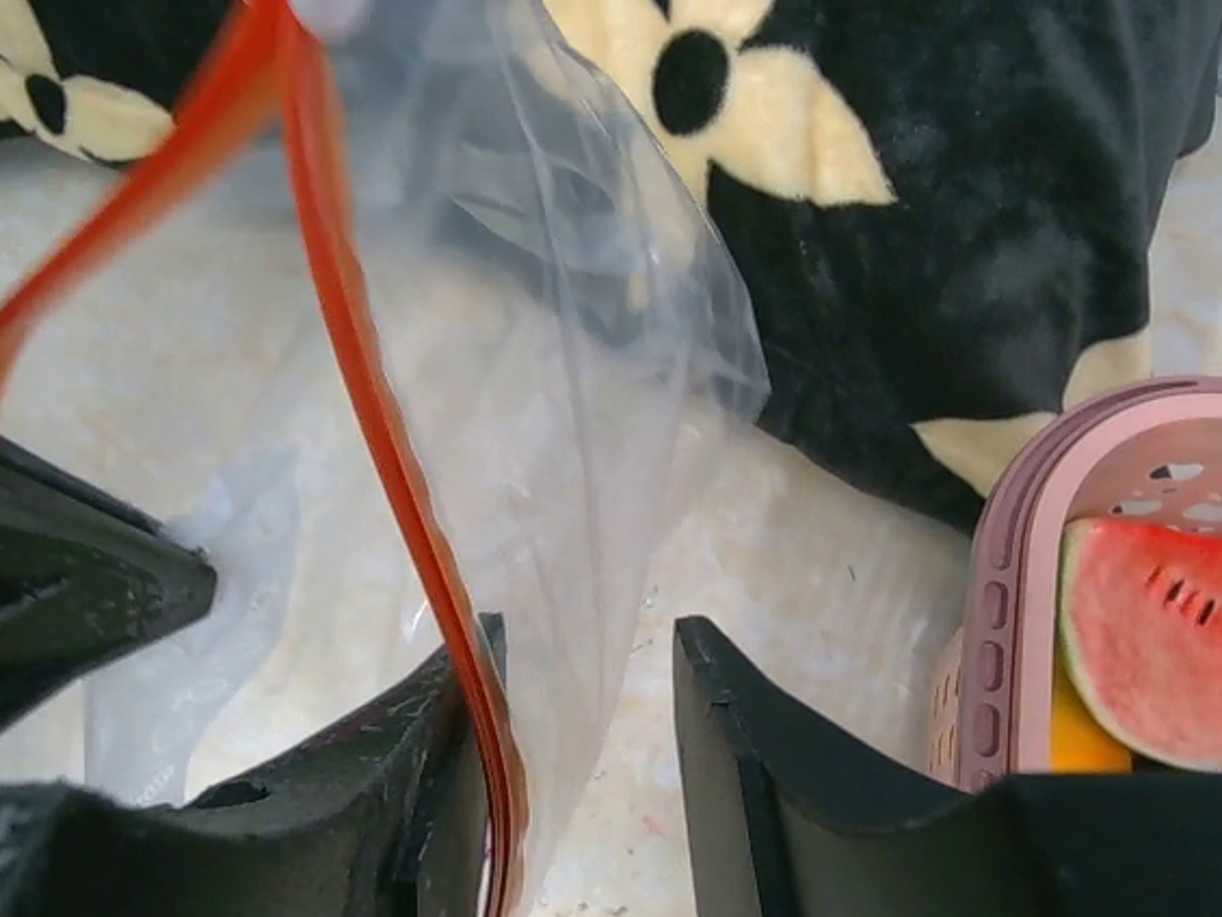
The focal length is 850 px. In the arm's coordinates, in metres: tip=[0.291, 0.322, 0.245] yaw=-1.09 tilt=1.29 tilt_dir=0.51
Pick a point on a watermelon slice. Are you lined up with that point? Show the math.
Watermelon slice: pixel (1181, 623)
Spot straight below the gripper: (643, 790)
Gap right in the image ≈ 0.171 m
Gap up in the image ≈ 0.035 m
Image right, in the arm's axes = (cos(yaw), sin(yaw)) = (cos(-1.09), sin(-1.09)) = (0.462, -0.887)
Image up, in the arm's axes = (-sin(yaw), cos(yaw)) = (0.887, 0.462)
Move = gap right × image right + gap up × image up = 0.171 × (0.462, -0.887) + 0.035 × (0.887, 0.462) = (0.110, -0.136) m
Target = tip + move = (0.291, 0.322) + (0.110, -0.136) = (0.401, 0.186) m
Distance to move = √(0.110² + (-0.136)²) = 0.175 m
Lined up (within 0.02 m)? 0.175 ≥ 0.02, so no
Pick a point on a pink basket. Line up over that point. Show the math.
Pink basket: pixel (1201, 455)
Spot straight below the gripper: (643, 790)
Gap right in the image ≈ 0.159 m
Gap up in the image ≈ 0.067 m
Image right, in the arm's axes = (cos(yaw), sin(yaw)) = (cos(-1.09), sin(-1.09)) = (0.462, -0.887)
Image up, in the arm's axes = (-sin(yaw), cos(yaw)) = (0.887, 0.462)
Move = gap right × image right + gap up × image up = 0.159 × (0.462, -0.887) + 0.067 × (0.887, 0.462) = (0.133, -0.110) m
Target = tip + move = (0.291, 0.322) + (0.133, -0.110) = (0.424, 0.212) m
Distance to move = √(0.133² + (-0.110)²) = 0.173 m
Already lined up (within 0.02 m)? 0.173 ≥ 0.02, so no
